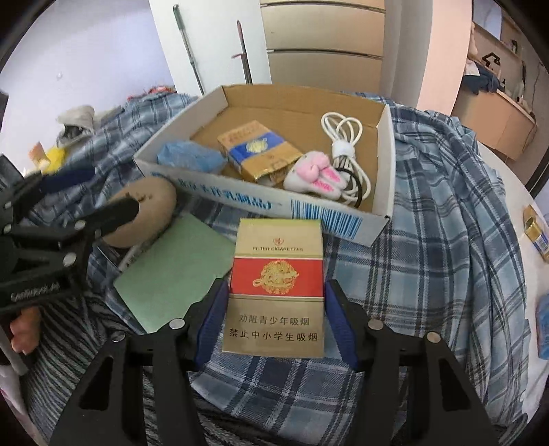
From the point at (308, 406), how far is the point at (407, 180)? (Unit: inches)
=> Roughly 8.2 in in a straight line.
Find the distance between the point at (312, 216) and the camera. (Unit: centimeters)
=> Somewhere near 14.1 cm.
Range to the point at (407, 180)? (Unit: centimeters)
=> I'd say 17.7 cm.
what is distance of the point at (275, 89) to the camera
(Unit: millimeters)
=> Its depth is about 238 mm.
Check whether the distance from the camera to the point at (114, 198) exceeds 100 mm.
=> Yep
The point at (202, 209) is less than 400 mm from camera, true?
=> Yep
